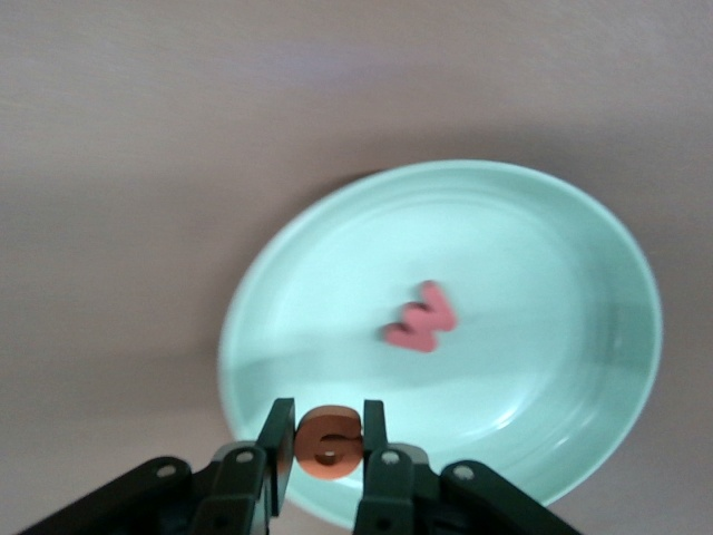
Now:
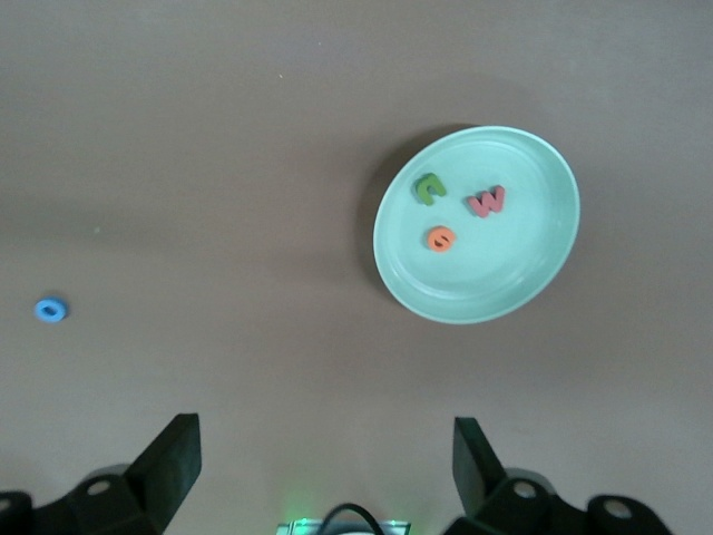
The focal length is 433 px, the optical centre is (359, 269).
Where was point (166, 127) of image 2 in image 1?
out of view
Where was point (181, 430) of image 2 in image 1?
on the gripper
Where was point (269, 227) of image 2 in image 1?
[80, 432]
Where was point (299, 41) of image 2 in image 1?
out of view
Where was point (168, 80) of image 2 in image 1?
out of view
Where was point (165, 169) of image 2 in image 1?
out of view
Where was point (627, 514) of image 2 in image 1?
on the gripper
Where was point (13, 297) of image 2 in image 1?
out of view
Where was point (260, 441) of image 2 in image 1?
out of view
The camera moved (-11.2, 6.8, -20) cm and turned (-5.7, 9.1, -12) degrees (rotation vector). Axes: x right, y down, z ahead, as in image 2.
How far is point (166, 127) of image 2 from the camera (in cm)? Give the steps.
Match in image 1: out of view, so can't triangulate
Depth: about 35.7 cm
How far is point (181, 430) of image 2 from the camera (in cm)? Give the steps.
Match in image 1: it moves with the camera, so can't triangulate
Depth: about 13.4 cm
